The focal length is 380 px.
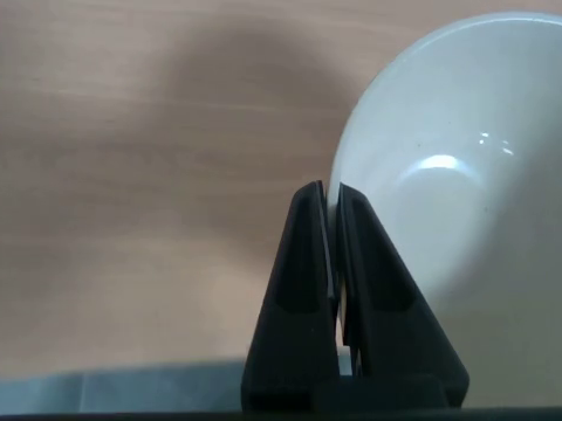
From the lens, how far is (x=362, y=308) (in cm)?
8.1

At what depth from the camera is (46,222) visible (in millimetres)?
187

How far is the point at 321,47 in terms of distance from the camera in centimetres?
25.9

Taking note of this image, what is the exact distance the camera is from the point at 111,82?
0.218 meters

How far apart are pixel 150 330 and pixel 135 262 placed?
0.033 m

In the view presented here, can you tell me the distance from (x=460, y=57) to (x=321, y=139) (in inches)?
4.38

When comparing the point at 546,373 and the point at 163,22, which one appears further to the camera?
the point at 163,22

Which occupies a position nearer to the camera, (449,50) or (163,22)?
(449,50)

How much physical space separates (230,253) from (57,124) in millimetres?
111

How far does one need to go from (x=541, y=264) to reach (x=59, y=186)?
227mm

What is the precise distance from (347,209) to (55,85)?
0.608 ft

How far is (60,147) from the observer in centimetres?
20.0

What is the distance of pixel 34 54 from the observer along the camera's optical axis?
0.701 feet

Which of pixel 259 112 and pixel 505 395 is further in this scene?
pixel 259 112

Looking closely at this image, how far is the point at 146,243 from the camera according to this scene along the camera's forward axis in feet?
0.635

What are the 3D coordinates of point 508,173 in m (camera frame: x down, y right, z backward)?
(-0.016, 0.100, -0.163)

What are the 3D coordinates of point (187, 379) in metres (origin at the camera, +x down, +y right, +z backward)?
(0.079, -0.043, -0.180)

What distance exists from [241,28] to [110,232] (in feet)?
0.502

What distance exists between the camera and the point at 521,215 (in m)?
0.164

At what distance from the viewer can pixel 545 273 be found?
6.19 inches

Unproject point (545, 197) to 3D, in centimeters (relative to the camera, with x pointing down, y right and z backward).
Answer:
(-0.6, 11.5, -15.9)
